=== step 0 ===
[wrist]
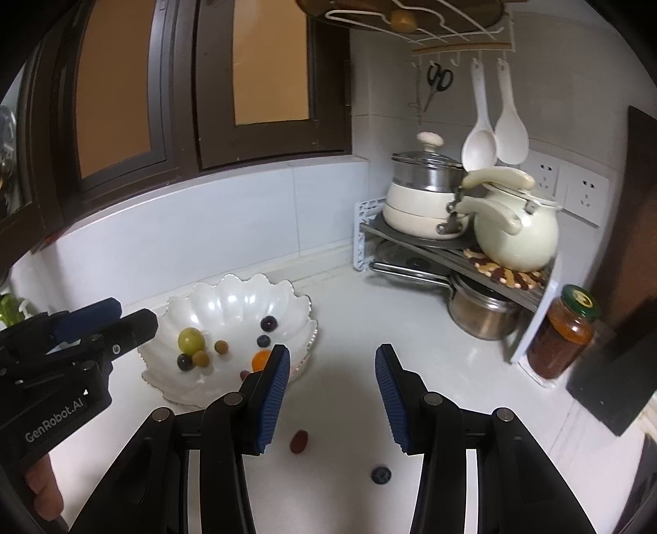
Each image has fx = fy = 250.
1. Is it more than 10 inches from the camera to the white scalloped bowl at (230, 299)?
Yes.
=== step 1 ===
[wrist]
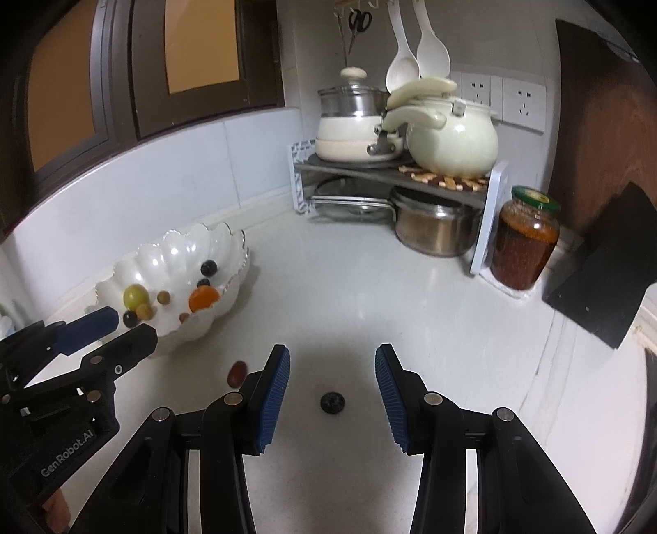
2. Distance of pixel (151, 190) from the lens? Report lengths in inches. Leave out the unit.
14.3
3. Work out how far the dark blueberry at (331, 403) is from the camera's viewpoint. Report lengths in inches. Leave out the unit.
8.2
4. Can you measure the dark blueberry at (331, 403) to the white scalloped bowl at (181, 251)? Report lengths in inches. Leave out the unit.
14.7
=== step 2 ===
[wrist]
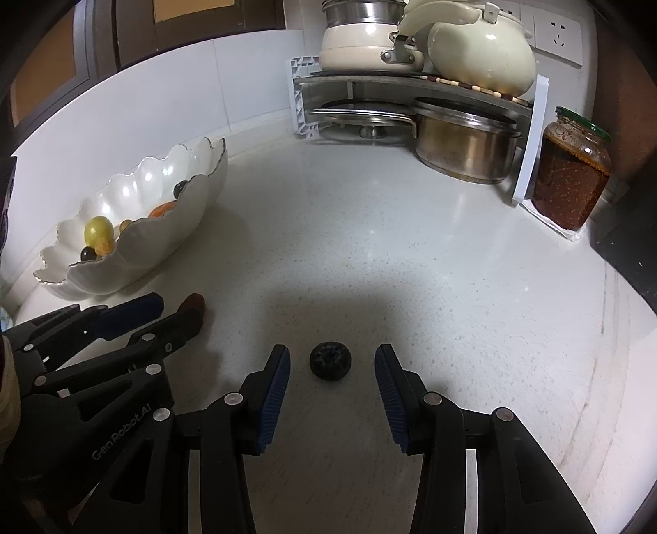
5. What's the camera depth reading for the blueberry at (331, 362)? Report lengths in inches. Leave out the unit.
4.9
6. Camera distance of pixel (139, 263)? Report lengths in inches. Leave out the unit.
6.4
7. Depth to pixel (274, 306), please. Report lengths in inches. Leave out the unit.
6.6
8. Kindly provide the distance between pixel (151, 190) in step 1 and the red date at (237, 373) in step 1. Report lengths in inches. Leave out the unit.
15.0
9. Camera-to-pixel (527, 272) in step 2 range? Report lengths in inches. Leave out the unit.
6.8
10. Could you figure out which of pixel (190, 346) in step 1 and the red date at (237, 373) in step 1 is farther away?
pixel (190, 346) in step 1
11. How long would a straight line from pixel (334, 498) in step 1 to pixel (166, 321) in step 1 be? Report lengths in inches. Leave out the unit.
12.2
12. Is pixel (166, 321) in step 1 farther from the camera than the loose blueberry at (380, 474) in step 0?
Yes.
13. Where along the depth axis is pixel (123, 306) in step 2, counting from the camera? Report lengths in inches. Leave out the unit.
4.5
